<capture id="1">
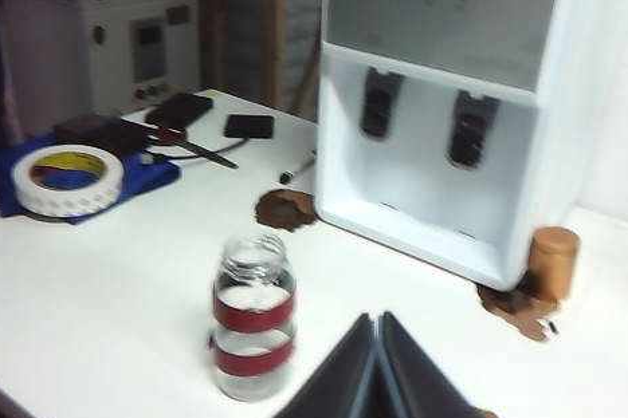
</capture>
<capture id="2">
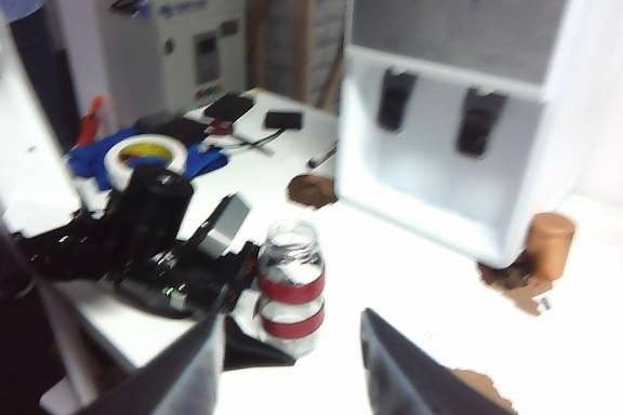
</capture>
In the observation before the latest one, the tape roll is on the left.
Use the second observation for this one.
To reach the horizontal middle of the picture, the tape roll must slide right.
